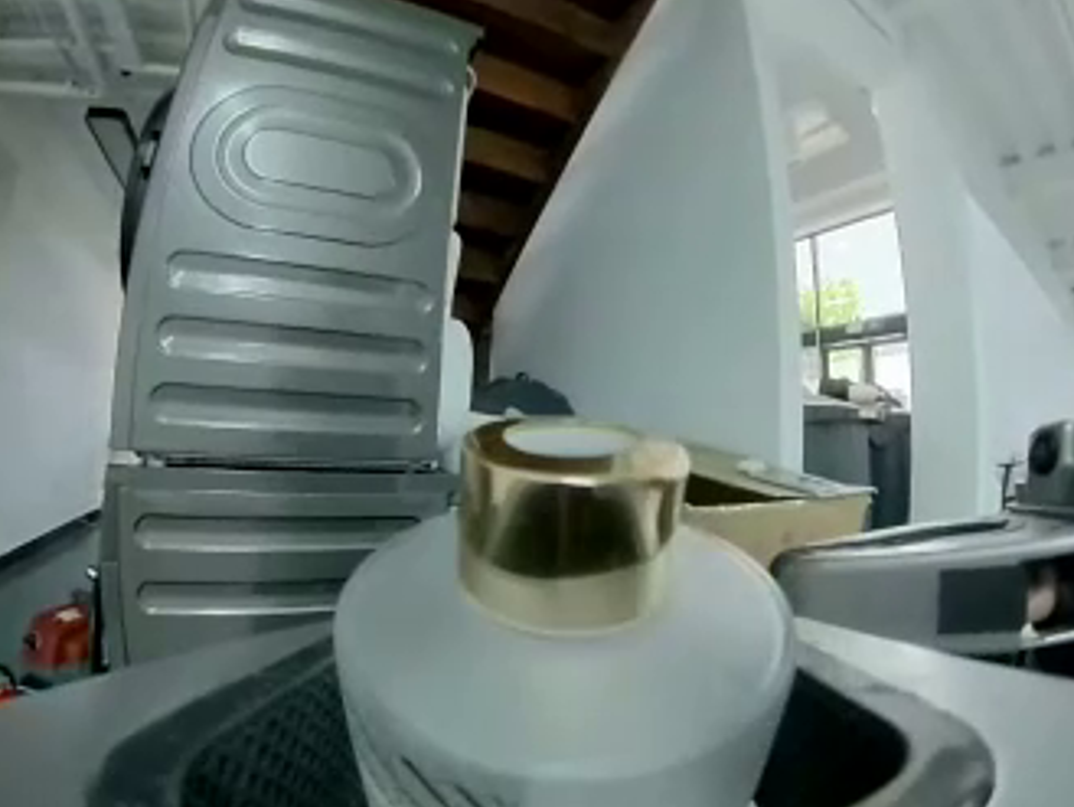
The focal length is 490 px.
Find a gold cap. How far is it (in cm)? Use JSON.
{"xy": [566, 501], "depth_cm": 6.5}
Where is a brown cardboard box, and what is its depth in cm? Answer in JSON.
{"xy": [775, 514], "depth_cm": 69.0}
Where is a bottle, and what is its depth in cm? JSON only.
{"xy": [566, 671], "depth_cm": 6.1}
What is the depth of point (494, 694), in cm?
6.1
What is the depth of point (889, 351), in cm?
603.0
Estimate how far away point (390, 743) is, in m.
0.062
